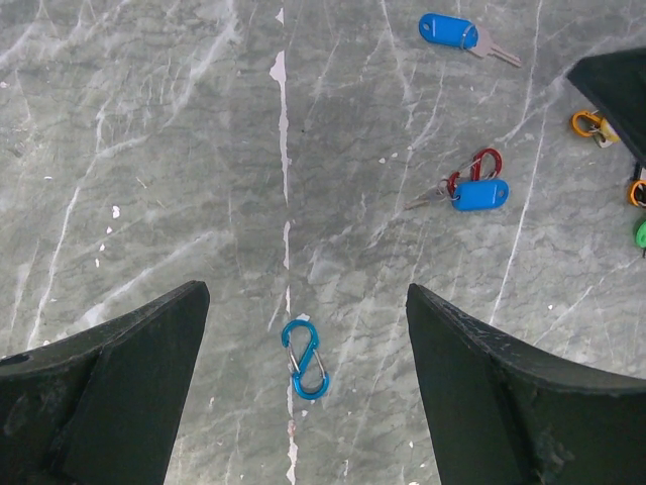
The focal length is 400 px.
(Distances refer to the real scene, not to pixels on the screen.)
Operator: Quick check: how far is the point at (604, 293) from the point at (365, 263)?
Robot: 21.7 cm.
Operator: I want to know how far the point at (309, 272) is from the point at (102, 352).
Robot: 18.0 cm.
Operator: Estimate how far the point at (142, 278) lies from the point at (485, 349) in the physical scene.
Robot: 20.2 cm.
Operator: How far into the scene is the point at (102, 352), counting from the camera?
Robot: 8.3 cm.
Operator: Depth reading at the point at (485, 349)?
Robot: 8.4 cm.
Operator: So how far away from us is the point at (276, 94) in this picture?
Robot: 25.8 cm.
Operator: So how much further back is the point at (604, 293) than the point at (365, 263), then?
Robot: 5.8 cm.
